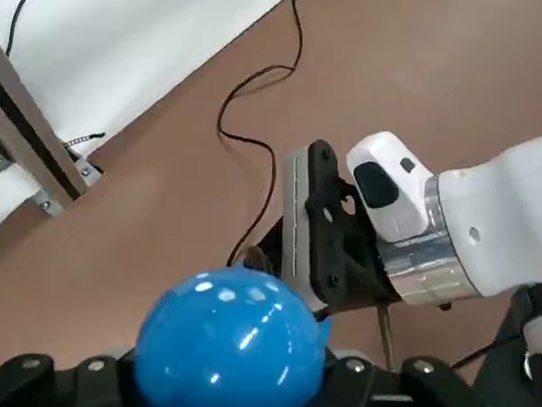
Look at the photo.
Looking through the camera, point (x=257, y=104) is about 54.9 centimetres away.
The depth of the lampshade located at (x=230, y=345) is 10.0 centimetres.
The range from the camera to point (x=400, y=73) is 61.5 centimetres.
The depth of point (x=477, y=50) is 66.2 centimetres.
